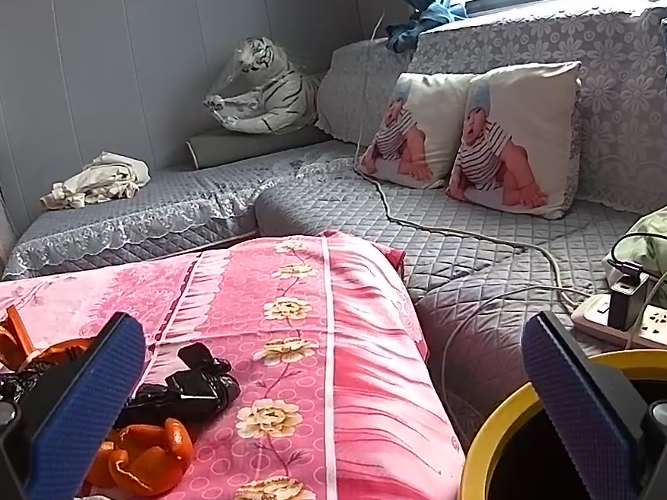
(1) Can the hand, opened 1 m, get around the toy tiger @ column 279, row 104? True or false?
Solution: true
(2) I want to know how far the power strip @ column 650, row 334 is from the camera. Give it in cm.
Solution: ~45 cm
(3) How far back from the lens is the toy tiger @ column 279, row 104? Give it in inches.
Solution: ~95 in
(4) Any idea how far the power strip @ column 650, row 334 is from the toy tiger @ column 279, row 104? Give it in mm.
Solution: ~2145 mm
